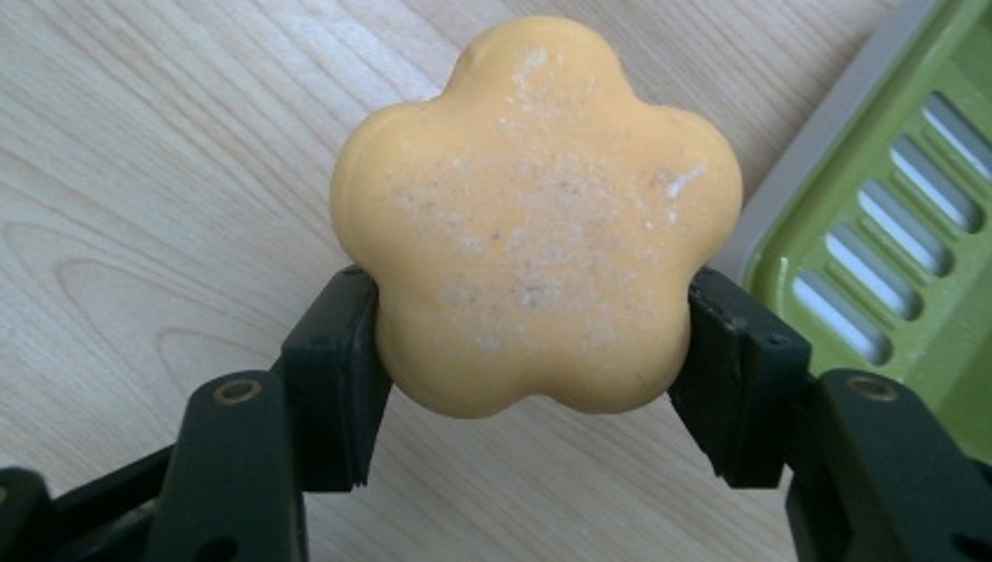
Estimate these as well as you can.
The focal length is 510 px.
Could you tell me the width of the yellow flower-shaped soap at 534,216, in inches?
Roughly 2.3 inches.
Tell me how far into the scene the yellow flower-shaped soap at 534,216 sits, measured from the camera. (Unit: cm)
Roughly 7.0 centimeters.
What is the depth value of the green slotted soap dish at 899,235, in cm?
Roughly 15.9 centimeters.
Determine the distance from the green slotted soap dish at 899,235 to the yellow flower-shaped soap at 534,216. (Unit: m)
Roughly 0.151 meters.
